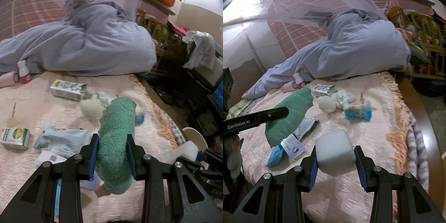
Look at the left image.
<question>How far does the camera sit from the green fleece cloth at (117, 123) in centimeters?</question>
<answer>Looks like 11.7 cm.</answer>
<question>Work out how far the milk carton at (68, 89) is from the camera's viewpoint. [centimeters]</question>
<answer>29.7 cm, roughly.</answer>
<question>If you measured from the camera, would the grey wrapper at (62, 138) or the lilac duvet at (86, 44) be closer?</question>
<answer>Going with the grey wrapper.</answer>
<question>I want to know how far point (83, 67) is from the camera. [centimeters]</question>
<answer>It's 33.0 cm away.</answer>
